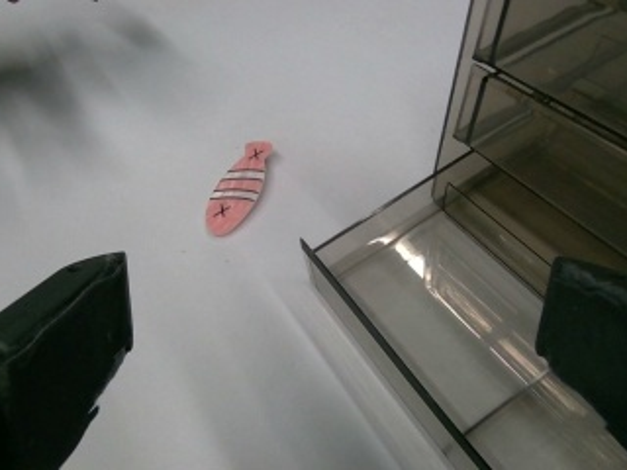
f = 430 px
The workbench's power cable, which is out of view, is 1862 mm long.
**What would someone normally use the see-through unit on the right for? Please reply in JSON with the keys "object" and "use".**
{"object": "clear drawer unit", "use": "storing and organising small items"}

**Is the camera closer to the pulled-out bottom drawer at pixel [432, 333] than to the clip at pixel [236, 190]?**
Yes

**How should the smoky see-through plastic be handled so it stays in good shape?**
Gently, without scratching or forcing it.

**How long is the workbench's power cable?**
The workbench's power cable is 1862 mm long.

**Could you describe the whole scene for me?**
A small pink object with white stripes and dark cross marks lies on a pale surface. To its right is a smoky transparent drawer unit with its lowest drawer pulled open. Dark gripper fingers show at the left and right edges.

**How far from the camera would you say the point at [51, 188] is?**
22.5 centimetres

